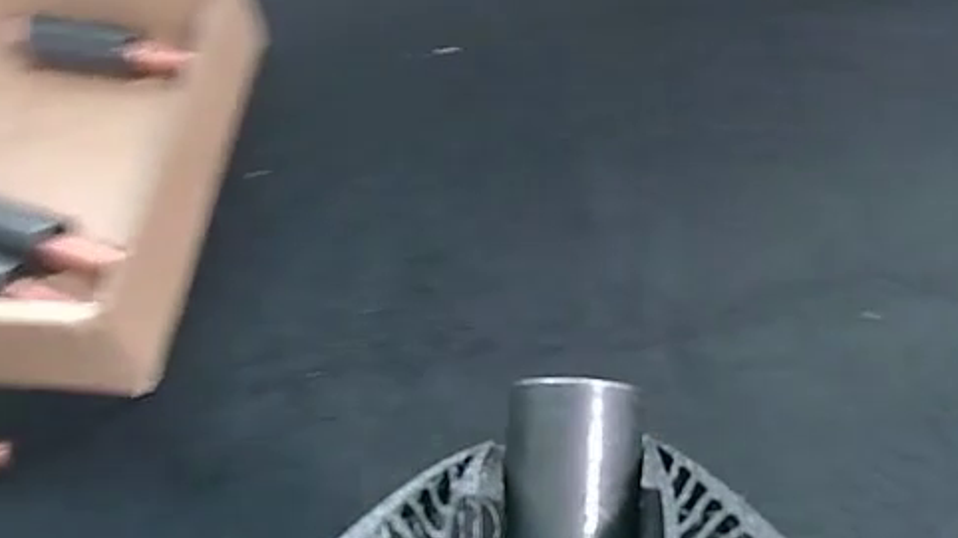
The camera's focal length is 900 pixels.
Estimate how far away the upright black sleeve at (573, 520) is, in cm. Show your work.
Real size ≈ 1.9 cm
Edges: (505, 516), (638, 525)
Size in pixels = √((638 − 505)² + (525 − 516)²) = 133 px
Distance from the camera = focal length × real size / size in pixels = 900 × 1.9 / 133 = 12.9 cm
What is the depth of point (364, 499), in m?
0.257
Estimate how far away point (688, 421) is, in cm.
27.7
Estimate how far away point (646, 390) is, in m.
0.282
